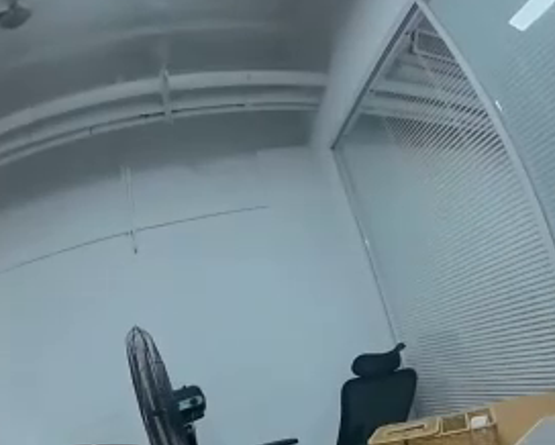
farther of the point at (262, 431) and the point at (84, 280): point at (84, 280)
distance the point at (262, 431) to the point at (325, 143) (cm): 186
the point at (211, 437) distance from the point at (427, 235) (cm): 153
nearer to lens (the point at (427, 235) / the point at (325, 143)): point at (427, 235)
the point at (423, 272) compared to the point at (500, 315), nearer: point at (500, 315)
the point at (211, 437) range from camera (cm): 140
